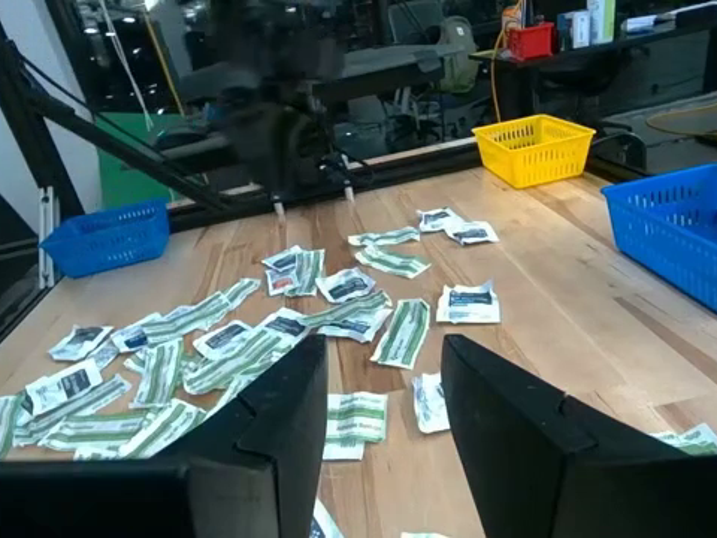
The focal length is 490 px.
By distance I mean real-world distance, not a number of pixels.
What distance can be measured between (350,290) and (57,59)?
3316mm

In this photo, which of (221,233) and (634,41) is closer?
(221,233)

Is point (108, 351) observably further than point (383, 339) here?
Yes

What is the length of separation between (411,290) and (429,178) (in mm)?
328

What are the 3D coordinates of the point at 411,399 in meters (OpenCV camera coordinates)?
(0.035, 0.087, 0.322)

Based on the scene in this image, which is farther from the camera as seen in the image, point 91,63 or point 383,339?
point 91,63

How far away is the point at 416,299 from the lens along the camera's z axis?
432 mm

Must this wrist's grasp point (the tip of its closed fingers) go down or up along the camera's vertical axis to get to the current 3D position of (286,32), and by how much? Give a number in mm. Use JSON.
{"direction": "up", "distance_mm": 229}

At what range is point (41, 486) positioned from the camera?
0.03 meters

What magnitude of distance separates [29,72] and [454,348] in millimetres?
729

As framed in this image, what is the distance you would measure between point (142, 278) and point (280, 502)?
23.15 inches

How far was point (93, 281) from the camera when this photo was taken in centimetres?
60.9

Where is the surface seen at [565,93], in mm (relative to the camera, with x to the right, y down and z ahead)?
(1445, -1228, 3423)

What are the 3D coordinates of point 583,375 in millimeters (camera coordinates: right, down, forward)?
(144, 69, 314)

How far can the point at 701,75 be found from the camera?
3.67 meters

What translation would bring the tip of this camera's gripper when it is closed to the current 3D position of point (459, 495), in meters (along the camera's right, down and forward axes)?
(0.045, 0.099, 0.143)

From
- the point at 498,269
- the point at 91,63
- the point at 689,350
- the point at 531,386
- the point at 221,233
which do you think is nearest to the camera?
the point at 531,386

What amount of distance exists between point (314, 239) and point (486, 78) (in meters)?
2.75

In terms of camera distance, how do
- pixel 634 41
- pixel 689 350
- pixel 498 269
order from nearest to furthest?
pixel 689 350
pixel 498 269
pixel 634 41

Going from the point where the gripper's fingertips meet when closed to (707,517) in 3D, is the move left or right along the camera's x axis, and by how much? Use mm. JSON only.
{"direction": "right", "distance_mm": 21}

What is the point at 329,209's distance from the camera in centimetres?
69.1

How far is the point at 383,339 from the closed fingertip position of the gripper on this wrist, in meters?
0.28

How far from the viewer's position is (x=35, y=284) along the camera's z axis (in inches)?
24.19

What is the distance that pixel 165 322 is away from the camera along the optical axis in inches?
18.74

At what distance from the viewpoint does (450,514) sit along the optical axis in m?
0.24

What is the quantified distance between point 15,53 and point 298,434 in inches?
29.06

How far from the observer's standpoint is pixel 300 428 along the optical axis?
7.2cm
